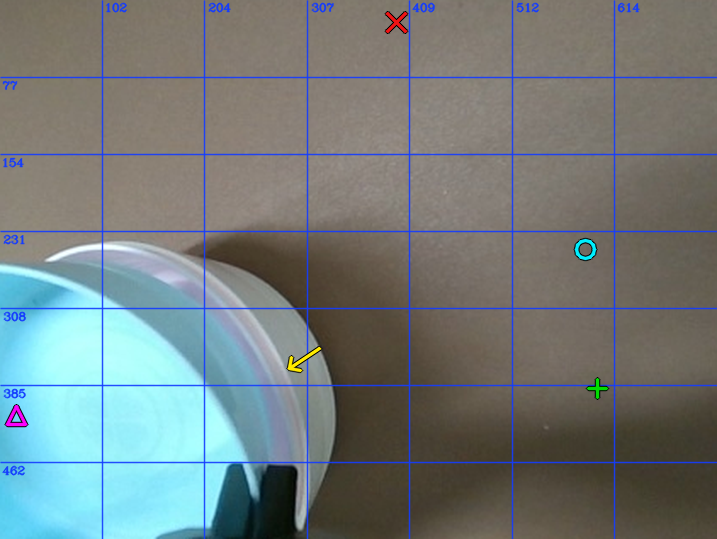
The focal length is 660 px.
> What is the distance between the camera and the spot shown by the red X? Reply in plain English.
It's 8.0 in away.
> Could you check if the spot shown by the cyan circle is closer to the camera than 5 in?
no
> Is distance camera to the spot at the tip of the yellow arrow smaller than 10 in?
yes
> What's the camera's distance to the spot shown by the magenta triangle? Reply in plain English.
Around 7.3 in.
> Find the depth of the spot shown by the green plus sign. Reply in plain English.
About 7.6 in.
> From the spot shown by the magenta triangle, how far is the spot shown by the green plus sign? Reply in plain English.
Estimated: 6.7 in.
